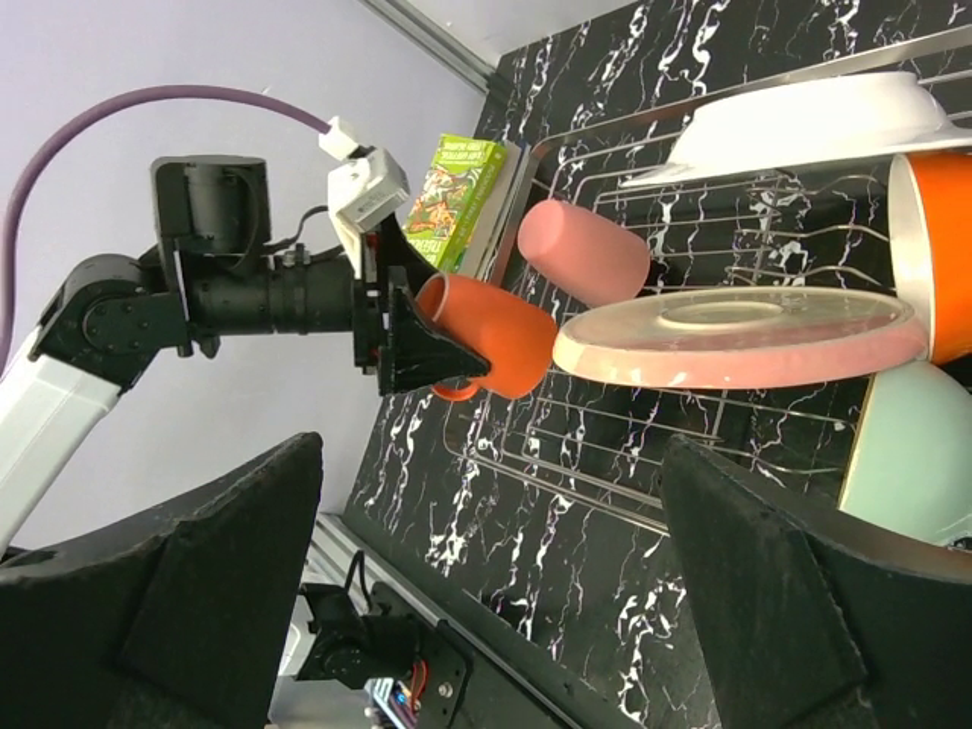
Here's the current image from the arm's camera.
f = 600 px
(1) From fingertips to the white plate at x=866, y=114, what's the distance? Answer in millimeters. Leave out the unit.
Solution: 274
(2) which way to nudge the arm for the orange bowl at x=930, y=186, left or right
Solution: right
(3) Left or right of the gripper: the pink cup at x=585, y=254?
Solution: right
(4) you're the gripper. is the peach-pink plate at x=731, y=337 less than 90 millimeters from your fingertips? Yes or no?
Solution: no
